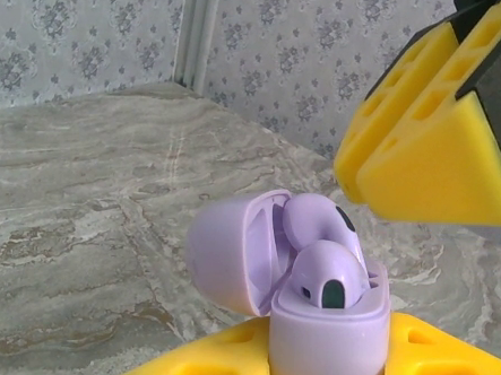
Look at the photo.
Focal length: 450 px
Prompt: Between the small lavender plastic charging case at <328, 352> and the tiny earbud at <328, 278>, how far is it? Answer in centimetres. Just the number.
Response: 1

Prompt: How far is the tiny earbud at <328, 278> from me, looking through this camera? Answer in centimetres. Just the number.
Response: 7

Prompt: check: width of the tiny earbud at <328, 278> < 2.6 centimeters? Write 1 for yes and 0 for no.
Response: 1

